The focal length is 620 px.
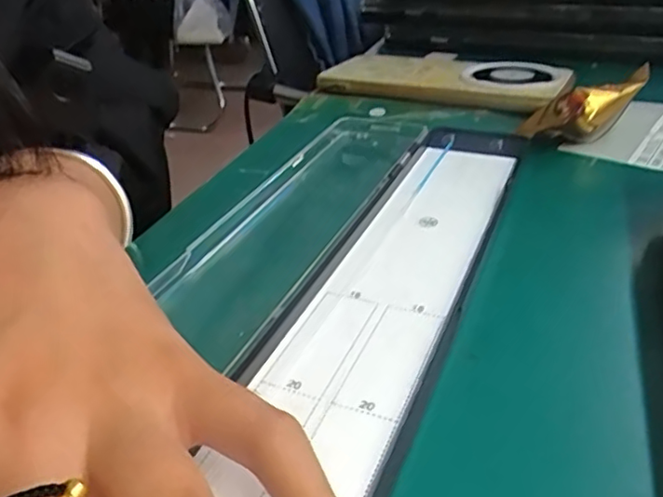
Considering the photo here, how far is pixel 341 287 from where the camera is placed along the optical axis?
0.752ft

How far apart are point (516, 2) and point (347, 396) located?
42.6cm

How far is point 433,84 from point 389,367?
0.851 feet

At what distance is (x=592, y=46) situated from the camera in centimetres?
51.3

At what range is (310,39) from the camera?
2.748ft

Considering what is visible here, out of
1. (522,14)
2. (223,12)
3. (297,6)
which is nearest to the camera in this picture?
(522,14)

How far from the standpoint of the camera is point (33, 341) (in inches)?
5.92

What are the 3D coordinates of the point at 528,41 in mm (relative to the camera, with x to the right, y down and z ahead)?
(161, -169, 502)

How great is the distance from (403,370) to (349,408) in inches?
0.89

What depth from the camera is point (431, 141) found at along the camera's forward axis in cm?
33.9

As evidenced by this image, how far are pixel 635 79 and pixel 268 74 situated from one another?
52.7 cm

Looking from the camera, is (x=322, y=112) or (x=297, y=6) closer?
(x=322, y=112)

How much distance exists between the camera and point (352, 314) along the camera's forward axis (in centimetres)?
22.0

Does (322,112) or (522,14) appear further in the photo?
(522,14)

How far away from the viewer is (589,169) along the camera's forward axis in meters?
0.336

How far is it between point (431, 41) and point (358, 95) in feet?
0.469

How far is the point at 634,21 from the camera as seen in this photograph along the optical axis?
1.689ft

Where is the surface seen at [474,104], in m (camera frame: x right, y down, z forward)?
(0.091, -0.092, 0.392)

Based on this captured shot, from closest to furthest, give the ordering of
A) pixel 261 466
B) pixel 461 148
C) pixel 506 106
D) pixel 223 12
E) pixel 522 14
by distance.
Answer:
pixel 261 466 → pixel 461 148 → pixel 506 106 → pixel 522 14 → pixel 223 12

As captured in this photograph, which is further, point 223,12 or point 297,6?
point 223,12

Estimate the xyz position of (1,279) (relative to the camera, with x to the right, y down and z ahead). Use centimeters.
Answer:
(-8.9, 0.8, 16.6)

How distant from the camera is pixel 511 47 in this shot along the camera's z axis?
499 millimetres

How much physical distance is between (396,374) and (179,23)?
227.9 cm
